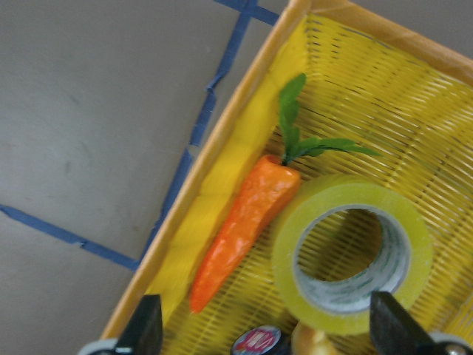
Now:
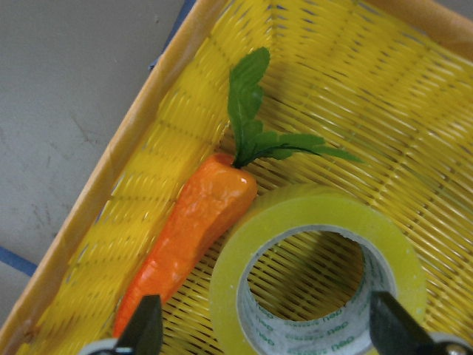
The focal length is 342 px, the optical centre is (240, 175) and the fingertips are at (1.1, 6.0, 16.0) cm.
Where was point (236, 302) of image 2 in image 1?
[292, 266]
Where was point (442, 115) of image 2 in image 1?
[438, 115]
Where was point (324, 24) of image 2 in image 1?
[349, 54]
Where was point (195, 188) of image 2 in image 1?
[255, 183]
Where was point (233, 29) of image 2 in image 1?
[283, 64]
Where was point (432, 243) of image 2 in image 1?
[434, 213]
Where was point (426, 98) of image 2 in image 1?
[425, 104]
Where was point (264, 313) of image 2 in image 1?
[306, 276]
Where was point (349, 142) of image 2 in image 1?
[366, 139]
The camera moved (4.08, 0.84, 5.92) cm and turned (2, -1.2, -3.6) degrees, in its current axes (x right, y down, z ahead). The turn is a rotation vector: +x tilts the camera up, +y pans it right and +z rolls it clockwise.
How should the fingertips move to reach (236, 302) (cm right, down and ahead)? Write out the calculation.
In image 1: (292, 266)
Lens distortion: small
Corrected for the turn = (292, 266) rotated by (-2, 1.2, 3.6) degrees = (294, 283)
Parallax in x = 294 - 236 = 58 px
Pixels from centre = 294 - 240 = 54 px
Depth = (focal length · move right - pixels from centre · move ahead) / parallax = (342 · 4.08 - 54 · 5.92) / 58 = (1395.36 - 319.68) / 58 = 1075.68 / 58 = 18.5 cm
Right of the camera = (x - centre x) · depth / focal length = (236 - 240) · 18.5 / 342 = -0.2 cm
Down from the camera = (y - centre y) · depth / focal length = (302 - 175) · 18.5 / 342 = 6.9 cm
From the fingertips = (right, down, depth) - fingertips = (-0.2, 6.9, 18.5) - (1.1, 6.0, 16.0) = (-1.3, 0.9, 2.5) cm
Is that point where the fingertips would close? no
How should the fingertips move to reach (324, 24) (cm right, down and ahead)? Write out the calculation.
In image 1: (349, 54)
Lens distortion: small
Corrected for the turn = (349, 54) rotated by (-2, 1.2, 3.6) degrees = (363, 74)
Parallax in y = 74 - 24 = 50 px
Pixels from centre = 74 - 175 = -101 px
Depth = (focal length · move down - pixels from centre · move ahead) / parallax = (342 · 0.84 - (-101) · 5.92) / 50 = (287.28 - (-597.92)) / 50 = 885.2 / 50 = 17.7 cm
Right of the camera = (x - centre x) · depth / focal length = (324 - 240) · 17.7 / 342 = 4.3 cm
Down from the camera = (y - centre y) · depth / focal length = (24 - 175) · 17.7 / 342 = -7.8 cm
From the fingertips = (right, down, depth) - fingertips = (4.3, -7.8, 17.7) - (1.1, 6.0, 16.0) = (3.2, -13.8, 1.7) cm
Is that point where the fingertips would close? no
